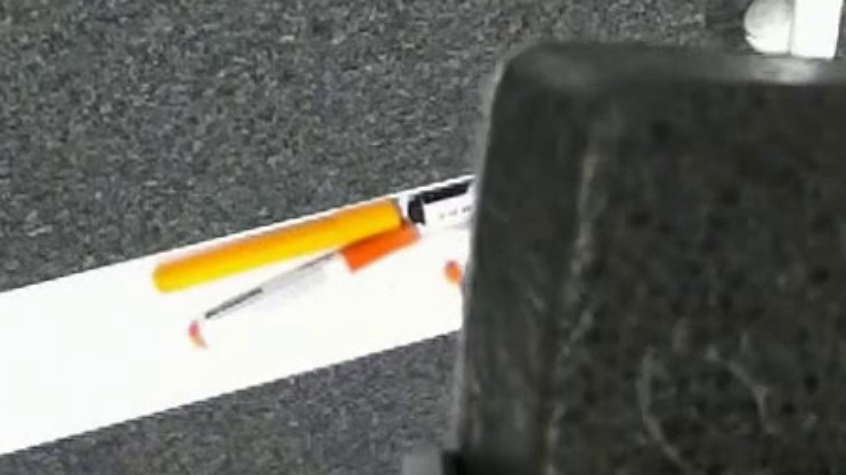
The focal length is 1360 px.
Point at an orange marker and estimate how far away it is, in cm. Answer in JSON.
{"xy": [377, 247], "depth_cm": 73.9}
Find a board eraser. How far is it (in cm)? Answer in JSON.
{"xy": [728, 215], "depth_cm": 14.2}
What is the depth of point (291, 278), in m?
0.732
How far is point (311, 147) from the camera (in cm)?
152.8
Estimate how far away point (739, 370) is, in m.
0.148
